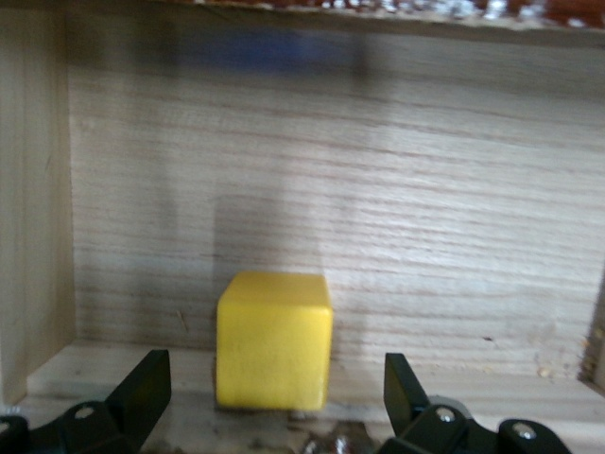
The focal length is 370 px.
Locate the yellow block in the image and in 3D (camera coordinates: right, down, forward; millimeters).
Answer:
[273, 339], at (-13, 47, 155)

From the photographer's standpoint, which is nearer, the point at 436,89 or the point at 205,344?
the point at 436,89

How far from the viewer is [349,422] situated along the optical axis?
0.171 m

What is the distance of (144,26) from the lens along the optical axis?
0.178m

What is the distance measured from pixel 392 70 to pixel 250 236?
0.367ft

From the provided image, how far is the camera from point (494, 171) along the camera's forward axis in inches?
7.54

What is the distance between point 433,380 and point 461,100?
0.489 feet

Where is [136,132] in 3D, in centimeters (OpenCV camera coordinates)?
(-8.6, -4.9, 18.6)

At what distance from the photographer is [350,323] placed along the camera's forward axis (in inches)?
8.02

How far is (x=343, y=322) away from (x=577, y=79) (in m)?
0.174

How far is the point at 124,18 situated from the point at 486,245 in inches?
8.60

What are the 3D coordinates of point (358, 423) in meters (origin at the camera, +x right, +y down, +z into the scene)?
(0.025, 0.092, 0.171)

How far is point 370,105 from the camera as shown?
0.608 feet

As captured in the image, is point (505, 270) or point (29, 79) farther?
point (505, 270)

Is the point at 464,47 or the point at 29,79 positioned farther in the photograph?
the point at 464,47

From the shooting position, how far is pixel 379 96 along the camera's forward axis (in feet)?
0.605

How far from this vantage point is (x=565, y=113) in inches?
7.37

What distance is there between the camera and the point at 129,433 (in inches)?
4.53
